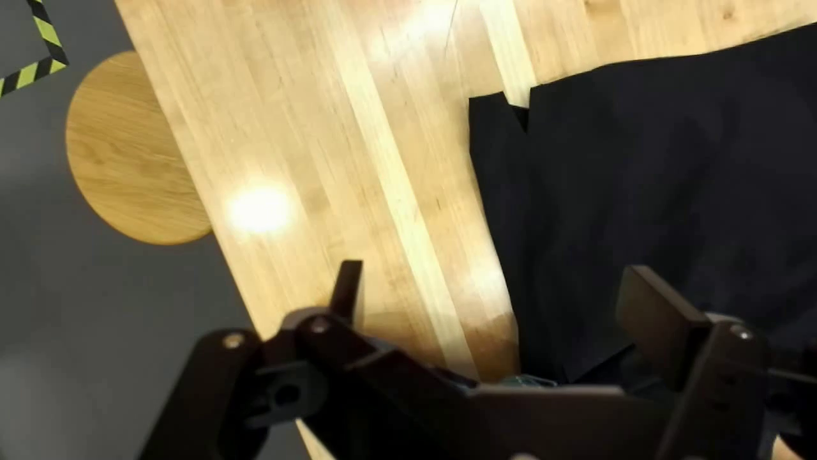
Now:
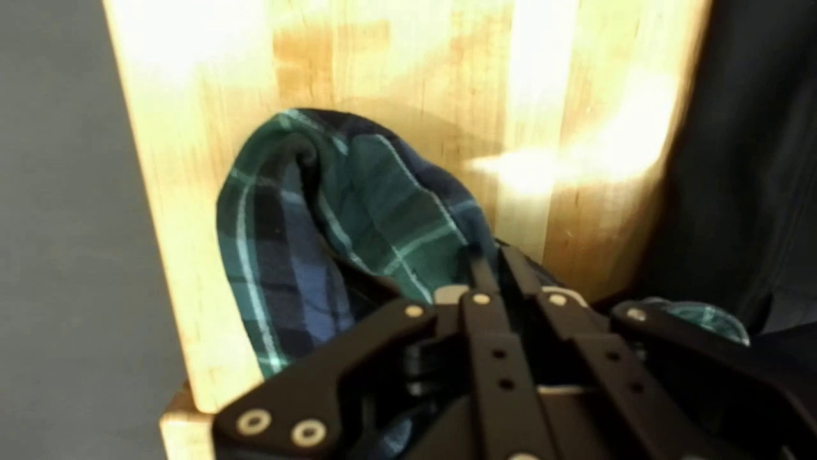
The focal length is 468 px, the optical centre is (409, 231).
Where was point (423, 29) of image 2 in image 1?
[377, 284]
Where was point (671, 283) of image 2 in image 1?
[529, 367]
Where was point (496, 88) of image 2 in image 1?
[417, 298]
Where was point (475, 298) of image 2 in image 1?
on the gripper
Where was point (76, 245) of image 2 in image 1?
hidden
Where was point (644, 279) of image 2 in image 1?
[523, 367]
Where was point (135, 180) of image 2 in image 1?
hidden
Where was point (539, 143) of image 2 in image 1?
[447, 315]
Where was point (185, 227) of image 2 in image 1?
hidden
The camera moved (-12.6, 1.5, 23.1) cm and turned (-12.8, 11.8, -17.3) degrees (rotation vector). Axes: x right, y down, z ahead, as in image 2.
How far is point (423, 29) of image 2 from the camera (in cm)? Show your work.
Same point in image 1: (377, 284)
Lens distortion: small
With the camera's turn undone = (377, 284) rotated by (12.8, -11.8, 17.3) degrees = (279, 153)
Disparity in x = 279 - 423 = -144 px
Pixels from centre = 279 - 409 = -130 px
Depth = (focal length * move right - pixels from centre * move ahead) / disparity = (468 * (-12.6) - (-130) * 23.1) / (-144) = (-5896.8 - (-3003)) / (-144) = -2893.8 / (-144) = 20.1 cm
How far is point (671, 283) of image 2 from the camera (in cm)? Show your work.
Same point in image 1: (529, 367)
Lens distortion: small
With the camera's turn undone = (529, 367) rotated by (12.8, -11.8, 17.3) degrees = (401, 271)
Disparity in x = 401 - 671 = -270 px
Pixels from centre = 401 - 409 = -8 px
Depth = (focal length * move right - pixels from centre * move ahead) / disparity = (468 * (-12.6) - (-8) * 23.1) / (-270) = (-5896.8 - (-184.8)) / (-270) = -5712 / (-270) = 21.2 cm
